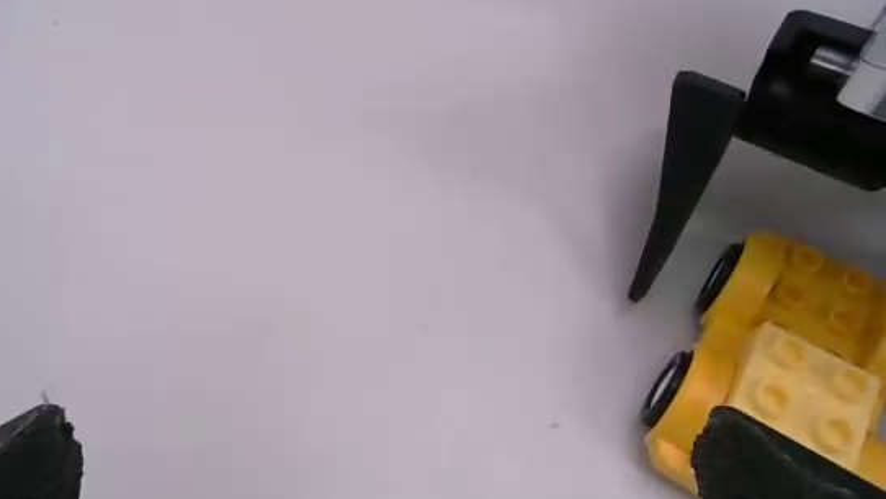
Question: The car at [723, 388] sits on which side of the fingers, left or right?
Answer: right

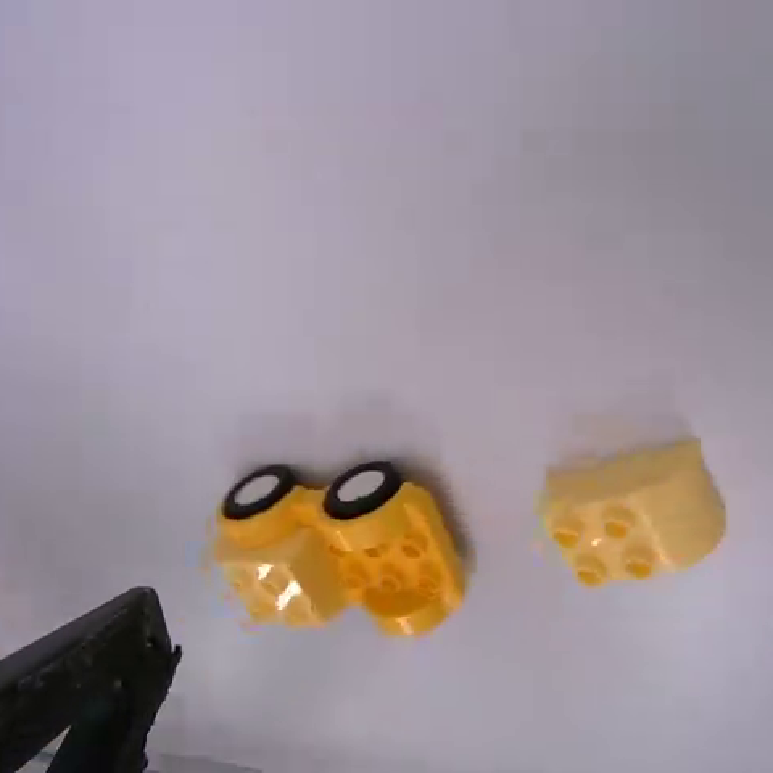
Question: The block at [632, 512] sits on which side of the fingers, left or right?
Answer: right

